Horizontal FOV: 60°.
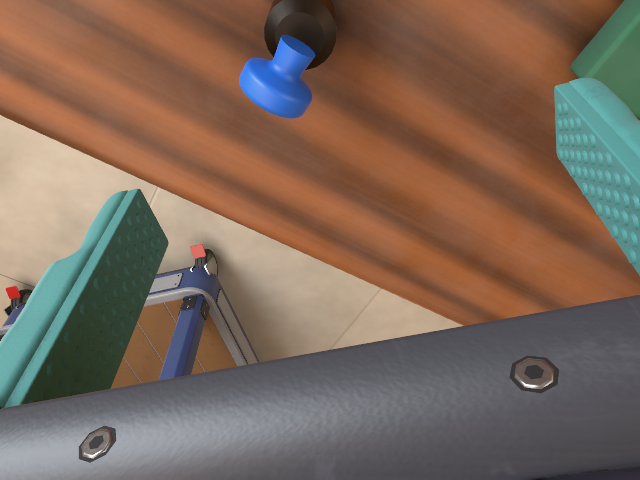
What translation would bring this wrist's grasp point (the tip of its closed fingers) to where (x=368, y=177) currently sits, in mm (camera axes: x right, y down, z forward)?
(25, -21, 204)

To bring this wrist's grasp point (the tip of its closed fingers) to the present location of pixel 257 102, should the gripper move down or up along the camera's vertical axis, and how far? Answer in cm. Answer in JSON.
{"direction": "up", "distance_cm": 4.6}

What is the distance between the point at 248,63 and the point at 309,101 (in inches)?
1.32

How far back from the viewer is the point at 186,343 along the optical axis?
1.119 metres

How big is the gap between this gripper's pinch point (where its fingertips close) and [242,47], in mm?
187

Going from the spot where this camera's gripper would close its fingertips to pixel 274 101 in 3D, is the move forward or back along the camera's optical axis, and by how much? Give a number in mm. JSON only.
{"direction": "forward", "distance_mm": 107}

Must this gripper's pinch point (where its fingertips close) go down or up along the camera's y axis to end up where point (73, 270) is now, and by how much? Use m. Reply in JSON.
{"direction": "down", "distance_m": 0.025}

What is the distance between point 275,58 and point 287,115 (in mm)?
27

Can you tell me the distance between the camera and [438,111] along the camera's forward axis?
329 mm

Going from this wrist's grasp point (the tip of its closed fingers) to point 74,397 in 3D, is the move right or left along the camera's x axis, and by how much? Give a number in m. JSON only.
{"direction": "left", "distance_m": 0.039}

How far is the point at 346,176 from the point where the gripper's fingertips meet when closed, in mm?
205

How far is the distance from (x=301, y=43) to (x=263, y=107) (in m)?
0.037

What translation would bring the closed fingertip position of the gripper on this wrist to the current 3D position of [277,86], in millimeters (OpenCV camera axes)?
(-26, -52, 106)

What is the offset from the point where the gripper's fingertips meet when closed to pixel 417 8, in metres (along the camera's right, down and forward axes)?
(0.045, -0.104, 0.144)

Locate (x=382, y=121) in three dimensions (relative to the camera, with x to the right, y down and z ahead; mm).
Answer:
(37, -71, 333)

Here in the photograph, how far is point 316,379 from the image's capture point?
6.5 cm

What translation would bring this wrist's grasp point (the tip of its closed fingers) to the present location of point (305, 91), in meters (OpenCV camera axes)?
(-0.013, -0.053, 0.118)

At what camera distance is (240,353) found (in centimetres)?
135.9

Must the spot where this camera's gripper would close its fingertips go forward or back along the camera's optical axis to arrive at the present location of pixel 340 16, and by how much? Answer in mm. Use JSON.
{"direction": "forward", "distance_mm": 147}

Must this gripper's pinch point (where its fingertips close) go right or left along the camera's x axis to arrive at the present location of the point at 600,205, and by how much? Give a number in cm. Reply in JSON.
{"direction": "right", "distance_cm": 5.4}
